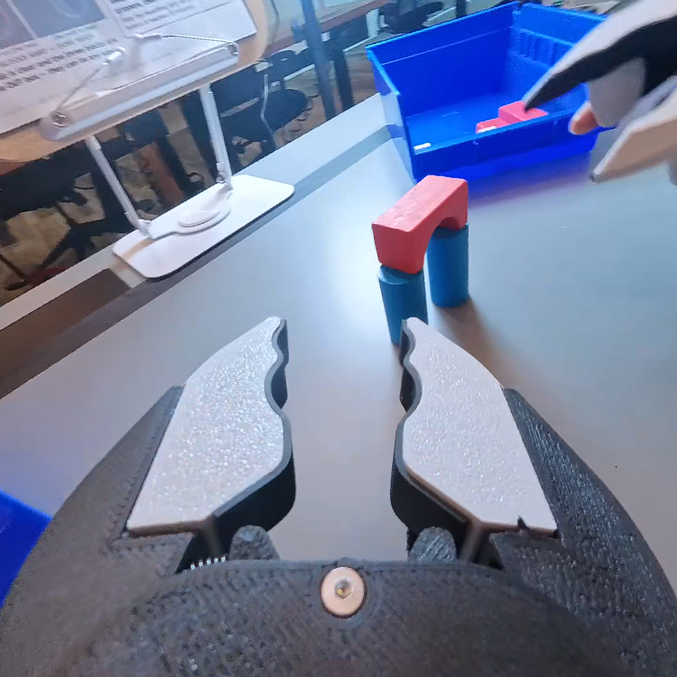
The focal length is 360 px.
Operator: What's the as-the-crow-flies distance from point <289, 377> to point <442, 94>? I need it in centimeters. Round it. Digits only.
Robot: 54
Operator: Camera distance of point <573, 176>? I need it in centimeters. Round it. Digits only.
Robot: 36
Operator: Find the depth of point <196, 505>. I need it in centimeters. Round it. Digits only.
Robot: 6
Operator: i need the depth for point <482, 63>
I need it in centimeters. Round it. Digits only.
Robot: 54
